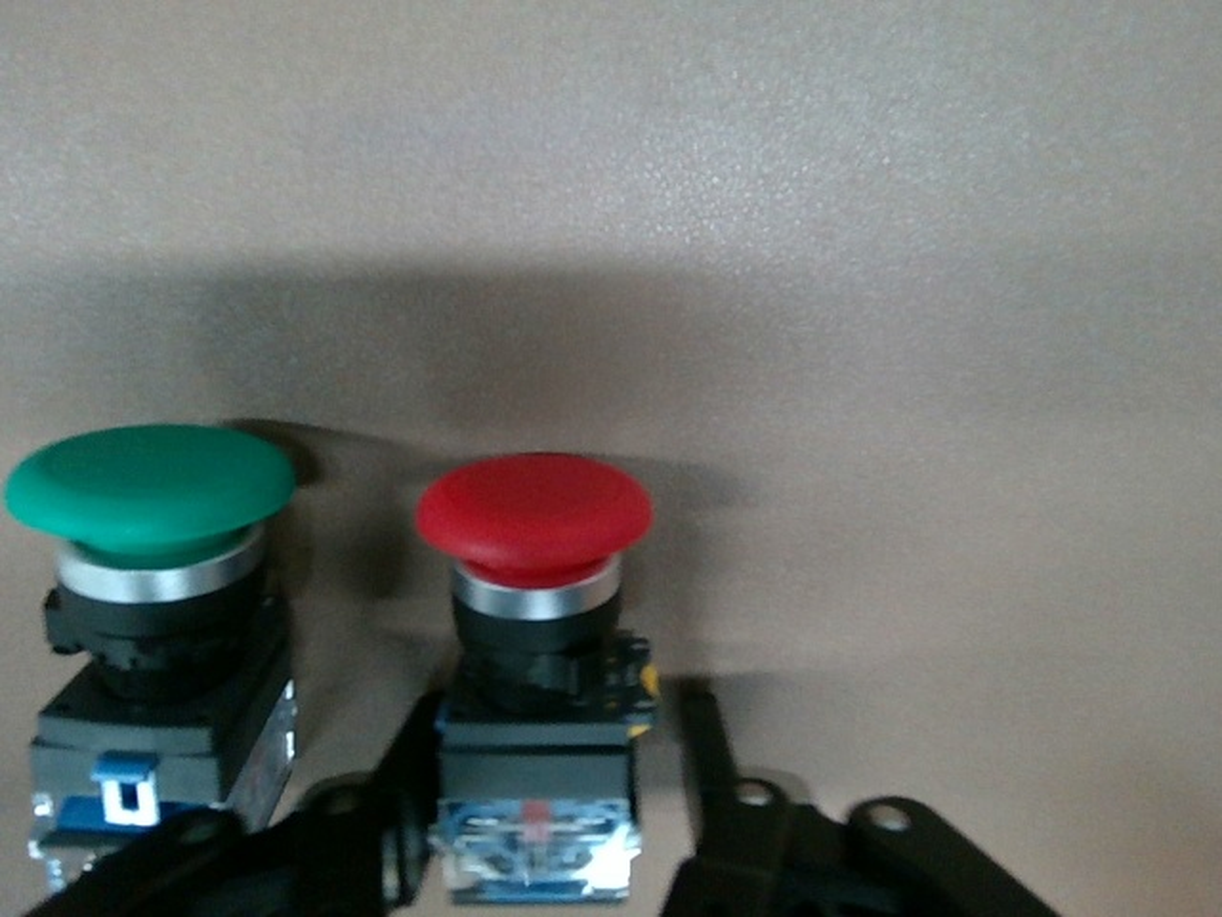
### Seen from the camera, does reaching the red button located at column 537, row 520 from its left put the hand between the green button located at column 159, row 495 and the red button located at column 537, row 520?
yes

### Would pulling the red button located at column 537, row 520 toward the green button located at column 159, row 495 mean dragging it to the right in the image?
no

